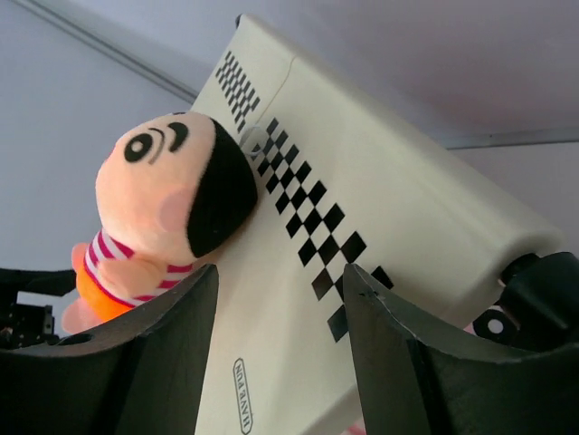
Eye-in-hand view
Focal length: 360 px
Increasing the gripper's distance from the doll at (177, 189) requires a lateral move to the right.
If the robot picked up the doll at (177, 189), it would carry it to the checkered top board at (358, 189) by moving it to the right in the frame.
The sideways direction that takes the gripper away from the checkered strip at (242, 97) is right.
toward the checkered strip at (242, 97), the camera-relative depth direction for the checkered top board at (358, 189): farther
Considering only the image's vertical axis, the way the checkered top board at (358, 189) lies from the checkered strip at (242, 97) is down.
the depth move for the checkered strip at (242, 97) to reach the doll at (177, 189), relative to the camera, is closer
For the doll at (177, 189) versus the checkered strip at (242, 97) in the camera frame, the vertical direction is down.
